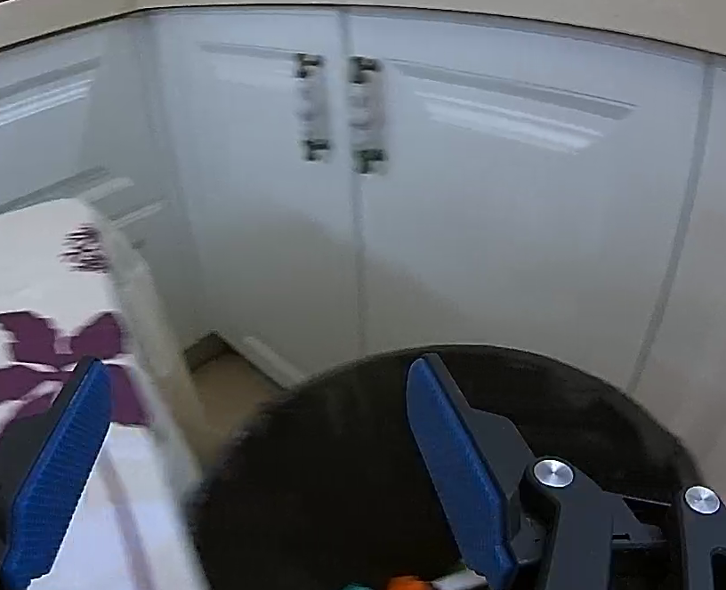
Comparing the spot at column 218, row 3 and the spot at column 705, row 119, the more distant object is the spot at column 218, row 3.
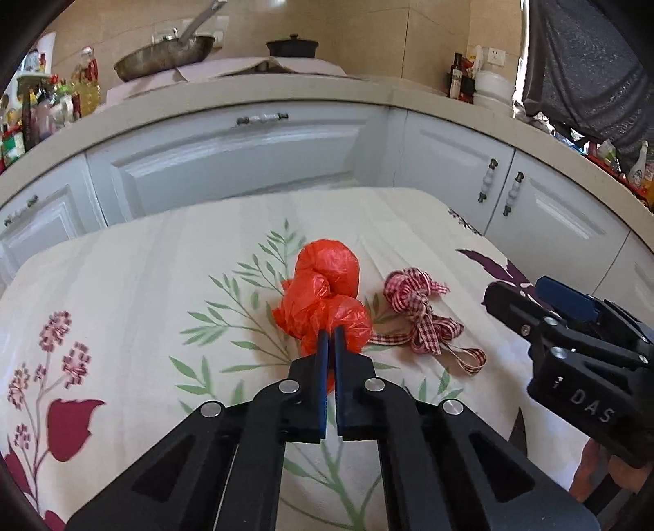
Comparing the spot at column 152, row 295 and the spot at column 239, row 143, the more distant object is the spot at column 239, row 143.
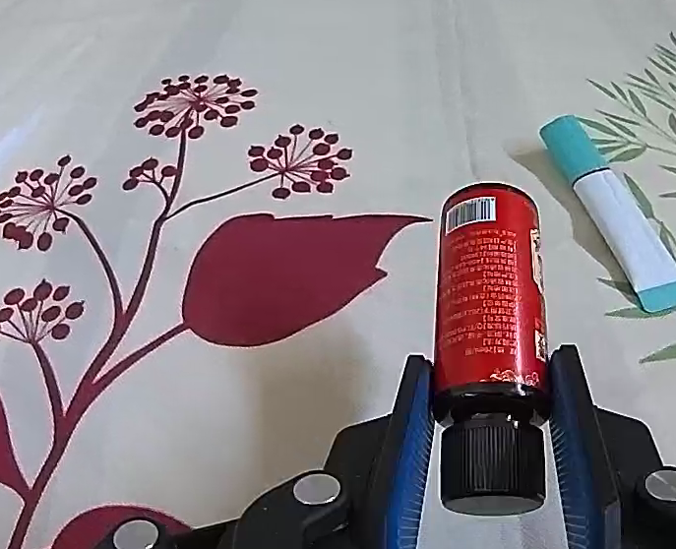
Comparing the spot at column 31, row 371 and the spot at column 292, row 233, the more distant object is the spot at column 292, row 233.
